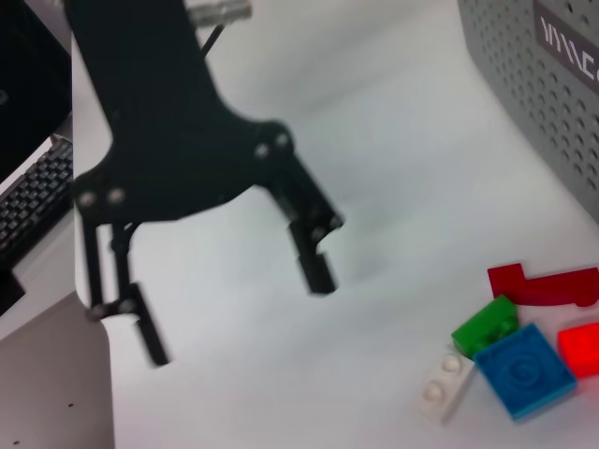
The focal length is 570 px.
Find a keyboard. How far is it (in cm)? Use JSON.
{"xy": [36, 201], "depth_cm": 79.7}
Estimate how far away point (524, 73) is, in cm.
27.4
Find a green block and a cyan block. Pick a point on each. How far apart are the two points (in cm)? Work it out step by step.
Green block: pixel (496, 322), depth ≈ 26.3 cm
Cyan block: pixel (522, 369), depth ≈ 24.9 cm
Gap across the image ≈ 1.9 cm
Depth gap = 26.3 - 24.9 = 1.4 cm
Distance = √(gap across the image² + depth gap²) = √(1.9² + 1.4²) = 2.4 cm
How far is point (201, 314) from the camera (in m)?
0.345
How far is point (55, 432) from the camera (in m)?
0.873
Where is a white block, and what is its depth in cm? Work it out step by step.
Position in the image: (437, 398)
Edges: (427, 416), (461, 354)
Size in the image = √((461 - 427)² + (416 - 354)²) = 71 px
Actual size ≈ 3.3 cm
Depth = focal length × actual size / size in the image = 570 × 3.3 / 71 = 26.5 cm
